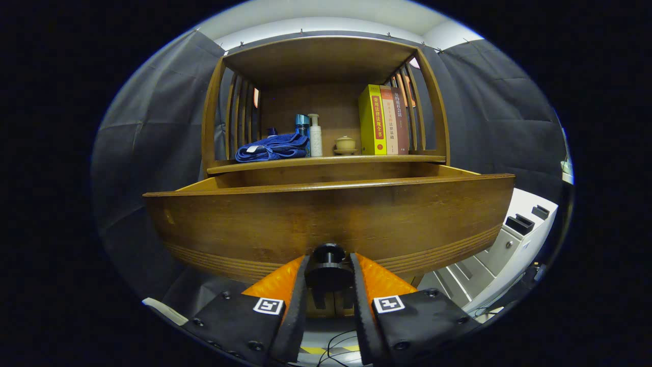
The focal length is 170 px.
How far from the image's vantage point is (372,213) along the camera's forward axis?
148mm

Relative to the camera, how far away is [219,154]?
868 millimetres

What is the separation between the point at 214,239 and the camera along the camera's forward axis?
0.501 ft

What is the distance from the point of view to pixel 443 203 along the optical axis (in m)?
0.148

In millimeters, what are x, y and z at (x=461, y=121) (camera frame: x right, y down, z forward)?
(1036, -623, 895)

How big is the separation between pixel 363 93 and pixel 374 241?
592 mm

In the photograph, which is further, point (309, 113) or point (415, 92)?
point (309, 113)

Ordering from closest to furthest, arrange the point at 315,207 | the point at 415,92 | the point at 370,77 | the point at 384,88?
the point at 315,207
the point at 415,92
the point at 384,88
the point at 370,77

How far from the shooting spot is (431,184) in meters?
0.142

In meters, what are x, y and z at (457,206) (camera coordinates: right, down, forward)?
(0.144, 0.021, 0.149)

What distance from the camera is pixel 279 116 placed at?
0.625 m

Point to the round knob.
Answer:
(328,254)

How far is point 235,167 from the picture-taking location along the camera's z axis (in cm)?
32.4

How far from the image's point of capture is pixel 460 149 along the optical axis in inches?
37.47

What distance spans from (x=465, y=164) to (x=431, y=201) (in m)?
1.289

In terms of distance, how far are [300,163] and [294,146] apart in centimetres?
12.5

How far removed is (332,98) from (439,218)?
675 mm

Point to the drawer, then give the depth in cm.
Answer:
(326, 219), 14.8 cm

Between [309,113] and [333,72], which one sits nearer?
[333,72]
